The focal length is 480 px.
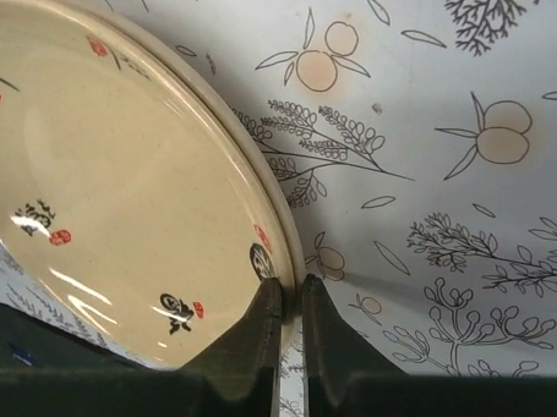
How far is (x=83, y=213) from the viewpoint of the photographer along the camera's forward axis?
20.6cm

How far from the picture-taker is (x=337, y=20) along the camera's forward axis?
0.11 metres

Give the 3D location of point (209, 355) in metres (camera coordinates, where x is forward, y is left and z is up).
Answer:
(0.086, 0.012, -0.026)

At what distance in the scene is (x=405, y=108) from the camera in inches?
4.44

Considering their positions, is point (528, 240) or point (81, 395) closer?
point (81, 395)

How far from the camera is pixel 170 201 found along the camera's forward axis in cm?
17.0

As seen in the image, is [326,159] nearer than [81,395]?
No

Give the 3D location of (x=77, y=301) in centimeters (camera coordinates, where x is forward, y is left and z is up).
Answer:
(22.9, 9.4, -4.4)

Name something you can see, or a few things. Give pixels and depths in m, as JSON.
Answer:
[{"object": "plate", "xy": [91, 160], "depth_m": 0.185}]

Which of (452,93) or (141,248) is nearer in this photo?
(452,93)

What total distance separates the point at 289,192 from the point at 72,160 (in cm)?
9.4

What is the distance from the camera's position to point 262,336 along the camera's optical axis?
0.10 m

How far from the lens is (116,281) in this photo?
21.9 centimetres

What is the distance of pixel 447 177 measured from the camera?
116 millimetres

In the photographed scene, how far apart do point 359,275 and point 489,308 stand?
3.9 cm

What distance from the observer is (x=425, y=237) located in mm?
128

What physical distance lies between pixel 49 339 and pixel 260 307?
31.7cm
